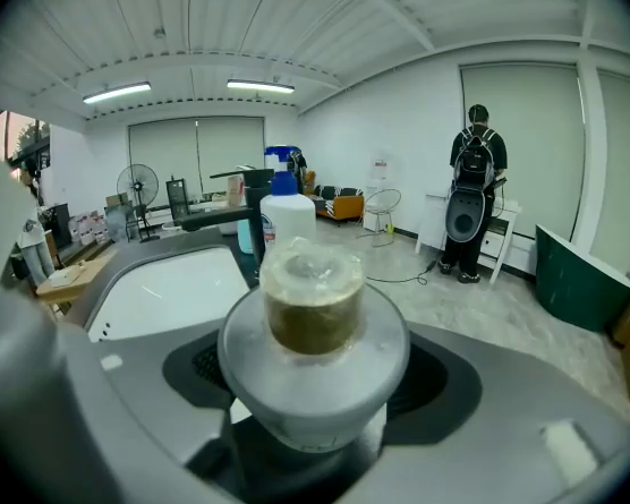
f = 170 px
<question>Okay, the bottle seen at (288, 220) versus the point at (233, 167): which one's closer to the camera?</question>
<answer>Between the bottle seen at (288, 220) and the point at (233, 167), the one closer to the camera is the bottle seen at (288, 220).</answer>
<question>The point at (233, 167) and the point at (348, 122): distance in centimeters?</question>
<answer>The direct distance between the point at (233, 167) and the point at (348, 122) works out to 310 centimetres.</answer>
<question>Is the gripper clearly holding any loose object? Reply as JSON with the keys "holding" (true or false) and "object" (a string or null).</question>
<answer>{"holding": false, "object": null}</answer>
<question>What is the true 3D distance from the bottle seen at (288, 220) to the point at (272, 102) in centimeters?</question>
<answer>The vector from the bottle seen at (288, 220) to the point at (272, 102) has a length of 539 centimetres.</answer>
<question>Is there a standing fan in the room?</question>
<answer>Yes, there is a fan on the left side of the room.</answer>
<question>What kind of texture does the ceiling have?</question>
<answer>The white ceiling has a ridged, corrugated surface.</answer>
